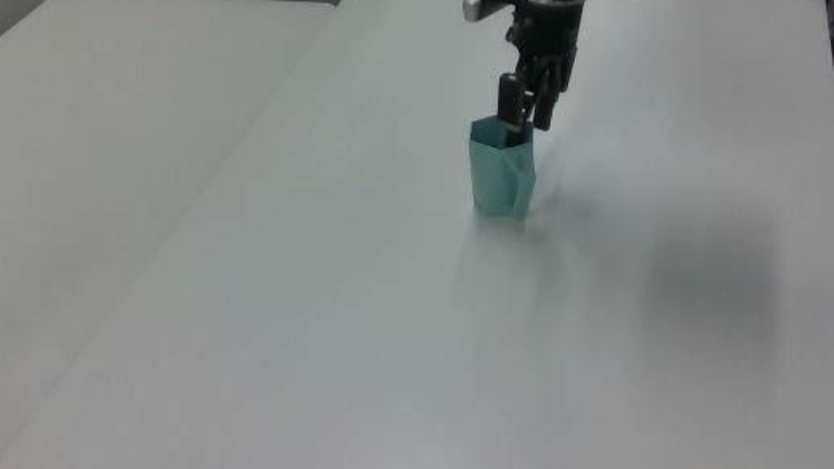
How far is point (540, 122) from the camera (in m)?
1.206
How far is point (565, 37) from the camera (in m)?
1.086
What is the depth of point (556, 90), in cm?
117.5
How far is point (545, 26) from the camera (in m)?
1.076
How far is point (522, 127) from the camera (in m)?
1.148
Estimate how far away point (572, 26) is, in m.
1.083
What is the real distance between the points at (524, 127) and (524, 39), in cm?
10.7
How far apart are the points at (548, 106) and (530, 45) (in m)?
0.119
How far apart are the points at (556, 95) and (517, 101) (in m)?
0.100
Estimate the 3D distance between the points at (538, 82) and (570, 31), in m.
0.069
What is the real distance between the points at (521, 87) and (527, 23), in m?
0.071
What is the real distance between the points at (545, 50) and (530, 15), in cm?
4.2
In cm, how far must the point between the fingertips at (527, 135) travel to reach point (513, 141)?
4.2
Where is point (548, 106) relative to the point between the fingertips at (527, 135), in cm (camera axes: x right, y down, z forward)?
2.5, -3.5, -0.1
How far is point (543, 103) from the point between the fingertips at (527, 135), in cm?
4.4
